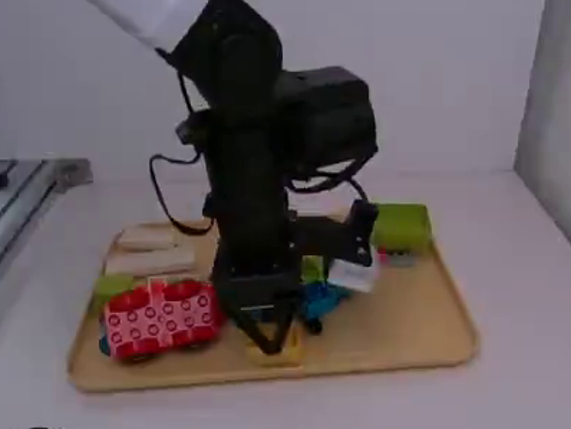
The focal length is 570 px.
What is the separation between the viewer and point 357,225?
1.550ft

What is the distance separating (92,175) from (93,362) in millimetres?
388

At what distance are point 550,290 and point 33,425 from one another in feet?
1.71

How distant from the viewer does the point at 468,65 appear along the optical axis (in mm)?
762

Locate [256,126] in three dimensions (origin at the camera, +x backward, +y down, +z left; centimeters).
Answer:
(-39.3, -5.9, 1.9)

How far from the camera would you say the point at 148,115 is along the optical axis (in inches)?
31.42

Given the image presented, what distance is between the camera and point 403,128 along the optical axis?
2.648 feet

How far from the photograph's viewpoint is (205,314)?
52.1cm

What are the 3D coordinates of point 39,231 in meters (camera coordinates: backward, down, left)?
(-0.732, 0.023, 0.308)

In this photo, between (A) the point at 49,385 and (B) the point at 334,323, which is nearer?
(A) the point at 49,385

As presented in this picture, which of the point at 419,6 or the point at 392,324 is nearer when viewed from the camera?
the point at 392,324

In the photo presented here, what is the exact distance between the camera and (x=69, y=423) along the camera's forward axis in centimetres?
46.4

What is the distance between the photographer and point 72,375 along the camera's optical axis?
1.656 feet

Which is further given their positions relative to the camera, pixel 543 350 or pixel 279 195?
pixel 543 350

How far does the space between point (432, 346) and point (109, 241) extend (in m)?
0.41

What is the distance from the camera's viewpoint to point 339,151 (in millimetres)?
422

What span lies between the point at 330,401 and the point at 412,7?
510 millimetres

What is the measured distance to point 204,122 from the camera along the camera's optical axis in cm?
40.3

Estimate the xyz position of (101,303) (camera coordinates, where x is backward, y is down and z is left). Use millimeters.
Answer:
(-583, 91, 187)

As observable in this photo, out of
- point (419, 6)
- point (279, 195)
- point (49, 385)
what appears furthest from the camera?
point (419, 6)

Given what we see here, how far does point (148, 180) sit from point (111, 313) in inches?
14.37

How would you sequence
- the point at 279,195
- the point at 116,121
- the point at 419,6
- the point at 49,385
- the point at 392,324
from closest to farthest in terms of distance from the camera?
the point at 279,195 < the point at 49,385 < the point at 392,324 < the point at 419,6 < the point at 116,121

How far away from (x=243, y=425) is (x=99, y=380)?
140 millimetres
